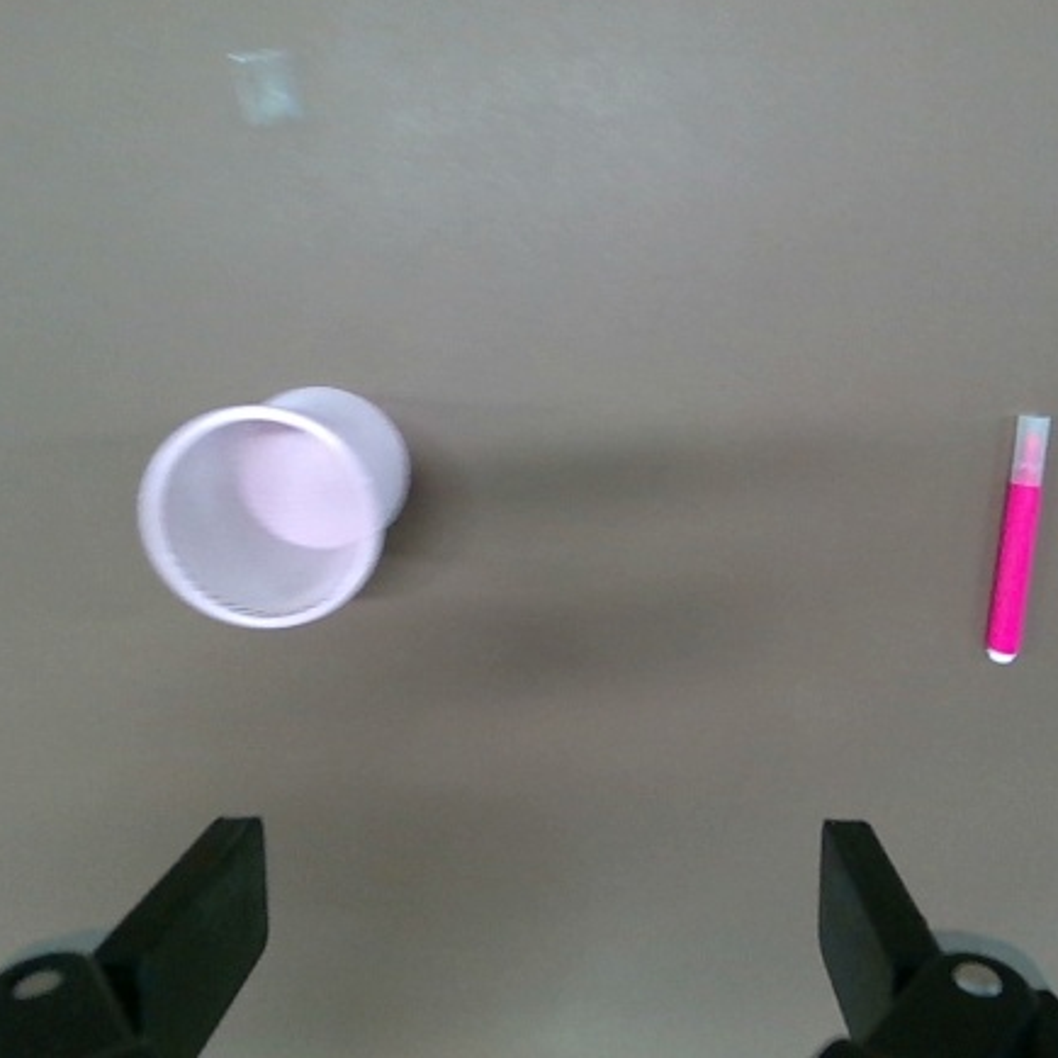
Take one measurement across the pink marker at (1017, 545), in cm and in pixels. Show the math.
Real span ≈ 13.0 cm
Endpoints: (1001, 663), (1035, 417)
Span in pixels = √((1035 − 1001)² + (663 − 417)²) = 248 px
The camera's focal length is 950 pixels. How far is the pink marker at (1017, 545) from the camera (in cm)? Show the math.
Distance from the camera = focal length × real span / span in pixels = 950 × 13.0 / 248 = 49.8 cm
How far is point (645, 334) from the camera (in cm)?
45.5
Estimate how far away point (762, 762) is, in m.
0.51
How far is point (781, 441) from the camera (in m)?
0.47
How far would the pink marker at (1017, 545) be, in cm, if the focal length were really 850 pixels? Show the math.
Distance from the camera = focal length × real span / span in pixels = 850 × 13.0 / 248 = 44.6 cm
